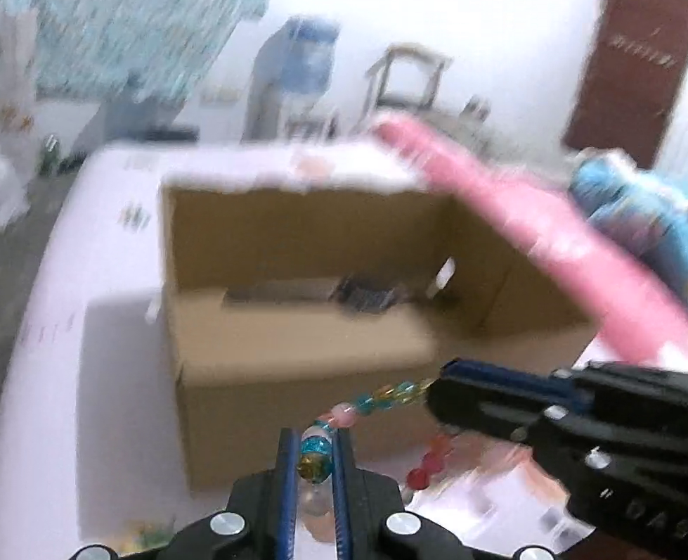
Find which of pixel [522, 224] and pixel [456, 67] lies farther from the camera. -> pixel [456, 67]
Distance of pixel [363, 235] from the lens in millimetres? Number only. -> 426
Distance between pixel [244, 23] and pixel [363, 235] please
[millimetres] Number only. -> 1815
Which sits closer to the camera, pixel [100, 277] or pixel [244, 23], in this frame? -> pixel [100, 277]
